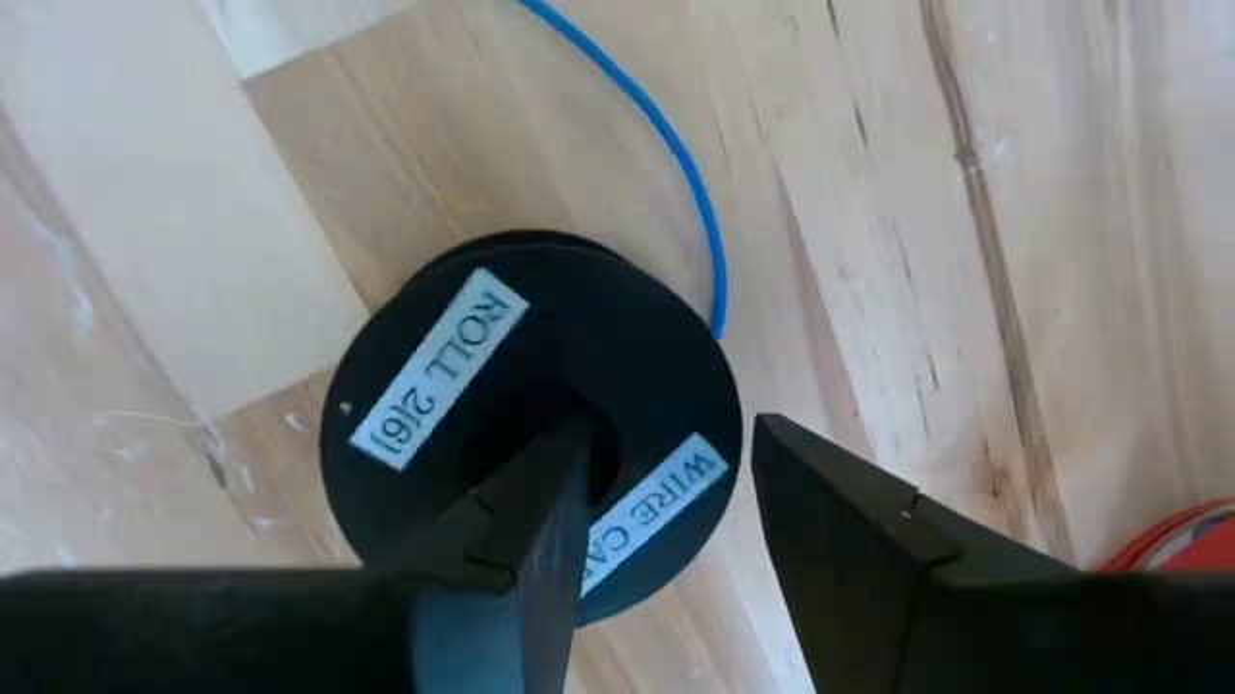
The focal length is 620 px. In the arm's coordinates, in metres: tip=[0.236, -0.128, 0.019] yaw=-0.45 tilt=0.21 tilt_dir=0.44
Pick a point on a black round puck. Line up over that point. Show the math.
Black round puck: pixel (523, 413)
Spot straight below the gripper: (675, 446)
Offset right in the picture ≈ -0.025 m
Offset up in the picture ≈ 0.009 m
Picture right, in the arm's axes = (cos(yaw), sin(yaw)) = (cos(-0.45), sin(-0.45)) = (0.900, -0.435)
Picture up, in the arm's axes = (-sin(yaw), cos(yaw)) = (0.435, 0.900)
Move = offset right × picture right + offset up × picture up = -0.025 × (0.900, -0.435) + 0.009 × (0.435, 0.900) = (-0.019, 0.019) m
Goal = tip + move = (0.236, -0.128) + (-0.019, 0.019) = (0.217, -0.109) m
Distance to move = √((-0.019)² + 0.019²) = 0.027 m
Lined up to begin with (within 0.02 m)? 0.027 ≥ 0.02, so no
